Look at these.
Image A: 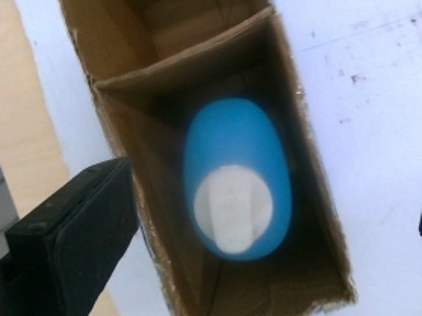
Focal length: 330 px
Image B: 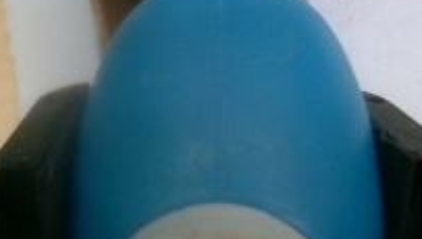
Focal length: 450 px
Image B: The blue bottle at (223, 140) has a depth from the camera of 2.9 in.
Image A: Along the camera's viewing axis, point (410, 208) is 12.1 in out.
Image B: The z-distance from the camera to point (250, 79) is 3.1 in.
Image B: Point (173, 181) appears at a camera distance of 2.8 in.
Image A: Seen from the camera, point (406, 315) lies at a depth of 12.6 in.
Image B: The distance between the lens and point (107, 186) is 2.9 in.
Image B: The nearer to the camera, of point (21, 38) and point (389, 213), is point (389, 213).
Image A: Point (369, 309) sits 12.8 in from the camera.
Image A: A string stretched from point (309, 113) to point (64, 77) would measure 10.2 in.
